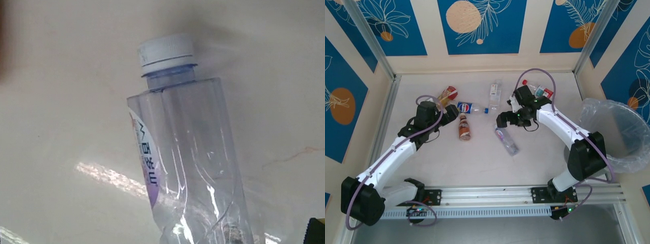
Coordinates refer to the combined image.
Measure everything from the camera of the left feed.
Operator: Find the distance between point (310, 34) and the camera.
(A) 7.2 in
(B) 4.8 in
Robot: (A)
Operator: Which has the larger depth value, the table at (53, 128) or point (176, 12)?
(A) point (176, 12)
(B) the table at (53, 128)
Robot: (B)
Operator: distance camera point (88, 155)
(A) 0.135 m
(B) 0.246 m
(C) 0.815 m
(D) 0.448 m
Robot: (B)
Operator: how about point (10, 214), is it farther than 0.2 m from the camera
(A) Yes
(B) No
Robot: (A)
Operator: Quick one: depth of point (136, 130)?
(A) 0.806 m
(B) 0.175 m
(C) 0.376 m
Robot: (B)
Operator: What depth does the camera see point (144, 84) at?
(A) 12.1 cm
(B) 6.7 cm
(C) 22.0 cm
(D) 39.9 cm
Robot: (C)
